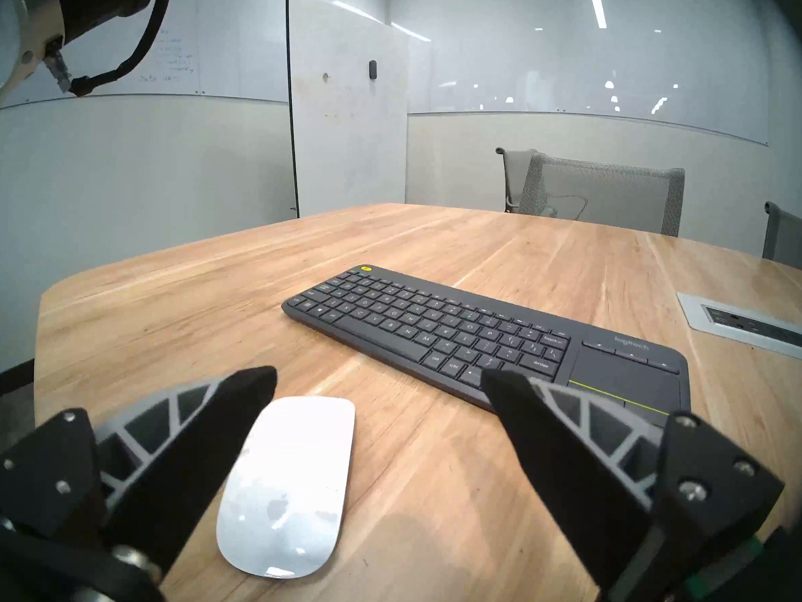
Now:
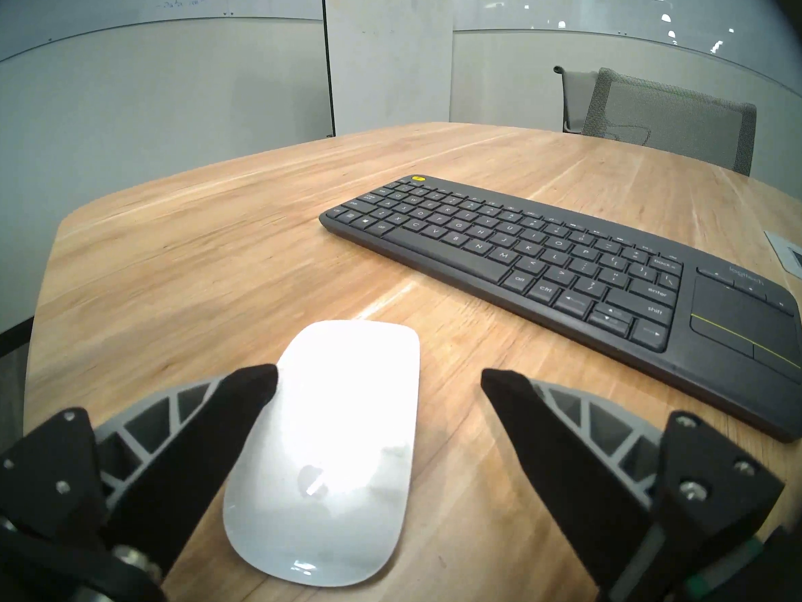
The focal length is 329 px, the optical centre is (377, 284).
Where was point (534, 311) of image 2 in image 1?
[445, 384]
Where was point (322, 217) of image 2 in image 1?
[283, 305]
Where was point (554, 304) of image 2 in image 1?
[459, 378]
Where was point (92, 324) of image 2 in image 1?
[89, 399]
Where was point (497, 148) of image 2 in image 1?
[438, 232]
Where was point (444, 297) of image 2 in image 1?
[380, 374]
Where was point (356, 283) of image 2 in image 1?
[310, 363]
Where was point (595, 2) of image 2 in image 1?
[536, 82]
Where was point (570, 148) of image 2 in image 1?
[503, 229]
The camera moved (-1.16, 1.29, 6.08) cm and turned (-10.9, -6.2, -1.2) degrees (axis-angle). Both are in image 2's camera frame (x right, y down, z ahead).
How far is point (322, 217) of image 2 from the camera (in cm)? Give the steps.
Match in image 1: (283, 305)
Lens distortion: small
Without the rotation = (283, 305) rotated by (10.9, 6.2, 1.2) degrees = (320, 241)
Disparity in y = 241 - 217 = 24 px
Pixels from centre = 241 - 284 = -43 px
Depth = (focal length * move down - pixels from centre * move ahead) / disparity = (329 * 1.29 - (-43) * 6.08) / 24 = (424.41 - (-261.44)) / 24 = 685.85 / 24 = 28.6 cm
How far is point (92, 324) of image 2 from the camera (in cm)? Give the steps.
Match in image 1: (89, 399)
Lens distortion: too large to triangulate
Depth ~ 18.4 cm
